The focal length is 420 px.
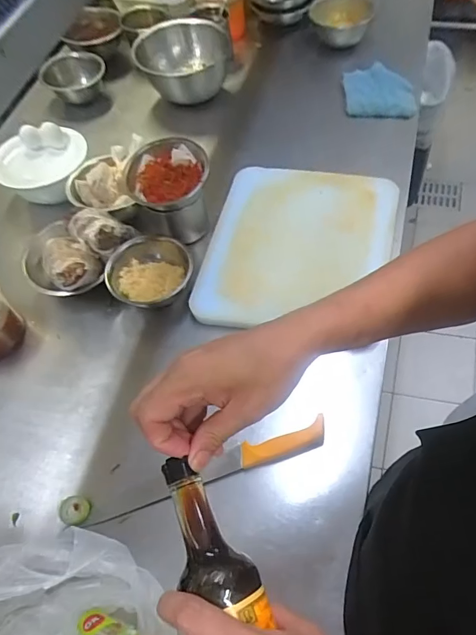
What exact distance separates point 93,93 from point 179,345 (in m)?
0.81

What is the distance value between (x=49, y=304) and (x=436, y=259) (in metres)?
0.72

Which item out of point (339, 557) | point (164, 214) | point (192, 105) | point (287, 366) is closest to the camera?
point (287, 366)

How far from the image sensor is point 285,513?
0.57 meters

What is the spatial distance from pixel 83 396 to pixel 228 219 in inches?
16.71

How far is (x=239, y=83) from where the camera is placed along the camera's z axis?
1.20 meters

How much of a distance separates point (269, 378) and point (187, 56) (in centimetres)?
118.2

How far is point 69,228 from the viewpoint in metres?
0.88

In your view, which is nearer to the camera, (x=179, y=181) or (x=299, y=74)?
(x=179, y=181)

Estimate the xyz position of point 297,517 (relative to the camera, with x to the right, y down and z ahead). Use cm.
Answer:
(8.8, 29.4, 56.6)

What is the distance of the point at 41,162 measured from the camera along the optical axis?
3.407ft

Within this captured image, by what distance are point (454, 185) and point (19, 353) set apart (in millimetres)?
1996

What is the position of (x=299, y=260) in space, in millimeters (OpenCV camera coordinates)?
(132, -105, 874)

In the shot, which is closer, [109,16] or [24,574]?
[24,574]

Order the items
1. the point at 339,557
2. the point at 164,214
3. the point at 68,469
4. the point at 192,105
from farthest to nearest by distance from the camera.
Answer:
the point at 192,105 → the point at 164,214 → the point at 68,469 → the point at 339,557

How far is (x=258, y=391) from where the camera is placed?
29.7 centimetres

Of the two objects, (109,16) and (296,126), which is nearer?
(296,126)

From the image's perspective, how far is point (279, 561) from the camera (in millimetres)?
546

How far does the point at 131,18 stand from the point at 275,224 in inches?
32.95

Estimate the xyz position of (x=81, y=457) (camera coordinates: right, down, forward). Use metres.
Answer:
(-0.242, 0.229, 0.686)

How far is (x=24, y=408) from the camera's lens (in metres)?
0.76

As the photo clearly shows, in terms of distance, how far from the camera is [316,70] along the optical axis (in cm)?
118.1

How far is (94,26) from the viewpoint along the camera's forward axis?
54.22 inches
